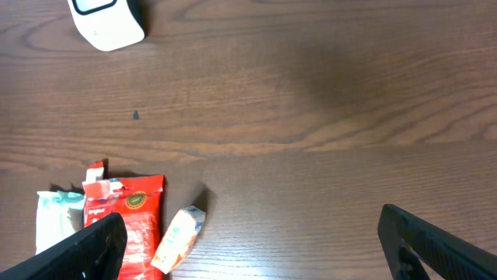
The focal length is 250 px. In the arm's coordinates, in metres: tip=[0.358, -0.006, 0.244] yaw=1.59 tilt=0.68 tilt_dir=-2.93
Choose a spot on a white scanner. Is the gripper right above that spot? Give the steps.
White scanner: at (107, 19)
Going straight down, the gripper lands at: (276, 209)
Gap right in the image: about -0.240 m
Gap up in the image: about 0.274 m
Image right, in the arm's axes = (cos(yaw), sin(yaw)) = (cos(1.59), sin(1.59)) = (-0.019, 1.000)
Image up, in the arm's axes = (-sin(yaw), cos(yaw)) = (-1.000, -0.019)
Move = gap right * image right + gap up * image up = -0.240 * (-0.019, 1.000) + 0.274 * (-1.000, -0.019) = (-0.269, -0.245) m
Target = tip + move = (0.358, -0.006) + (-0.269, -0.245) = (0.089, -0.251) m
Distance to move = sqrt((-0.269)^2 + (-0.245)^2) = 0.364 m
Lined up (within 0.02 m)? 0.364 >= 0.02, so no
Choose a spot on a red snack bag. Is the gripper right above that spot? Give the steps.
Red snack bag: at (125, 195)
Going straight down, the gripper lands at: (276, 209)
Gap right in the image: about -0.210 m
Gap up in the image: about 0.018 m
Image right, in the arm's axes = (cos(yaw), sin(yaw)) = (cos(1.59), sin(1.59)) = (-0.019, 1.000)
Image up, in the arm's axes = (-sin(yaw), cos(yaw)) = (-1.000, -0.019)
Move = gap right * image right + gap up * image up = -0.210 * (-0.019, 1.000) + 0.018 * (-1.000, -0.019) = (-0.014, -0.210) m
Target = tip + move = (0.358, -0.006) + (-0.014, -0.210) = (0.344, -0.216) m
Distance to move = sqrt((-0.014)^2 + (-0.210)^2) = 0.210 m
Lined up (within 0.02 m)? 0.210 >= 0.02, so no
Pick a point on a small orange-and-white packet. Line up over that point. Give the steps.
Small orange-and-white packet: at (187, 222)
Going straight down, the gripper lands at: (276, 209)
Gap right in the image: about -0.105 m
Gap up in the image: about -0.015 m
Image right, in the arm's axes = (cos(yaw), sin(yaw)) = (cos(1.59), sin(1.59)) = (-0.019, 1.000)
Image up, in the arm's axes = (-sin(yaw), cos(yaw)) = (-1.000, -0.019)
Move = gap right * image right + gap up * image up = -0.105 * (-0.019, 1.000) + (-0.015) * (-1.000, -0.019) = (0.017, -0.105) m
Target = tip + move = (0.358, -0.006) + (0.017, -0.105) = (0.375, -0.111) m
Distance to move = sqrt(0.017^2 + (-0.105)^2) = 0.106 m
Already lined up (within 0.02 m)? 0.106 >= 0.02, so no
